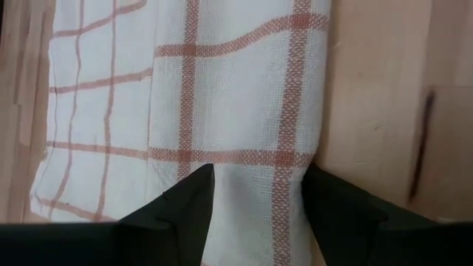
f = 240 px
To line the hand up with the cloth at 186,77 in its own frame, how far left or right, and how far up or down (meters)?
Left 0.037 meters and up 0.041 meters
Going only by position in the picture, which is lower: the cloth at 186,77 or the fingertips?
The fingertips
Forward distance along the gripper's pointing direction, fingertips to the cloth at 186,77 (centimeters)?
Approx. 3.0 centimeters
